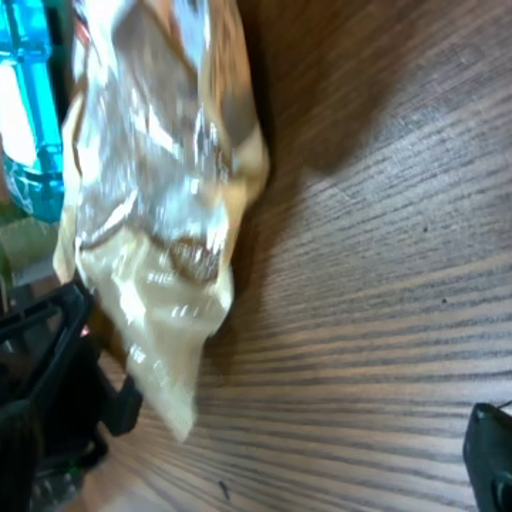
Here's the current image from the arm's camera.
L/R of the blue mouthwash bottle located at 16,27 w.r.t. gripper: left
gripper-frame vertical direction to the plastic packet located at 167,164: up
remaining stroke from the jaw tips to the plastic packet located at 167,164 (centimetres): 9.0
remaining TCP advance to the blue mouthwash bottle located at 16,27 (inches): 7.5
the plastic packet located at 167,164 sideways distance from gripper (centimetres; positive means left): 3.1
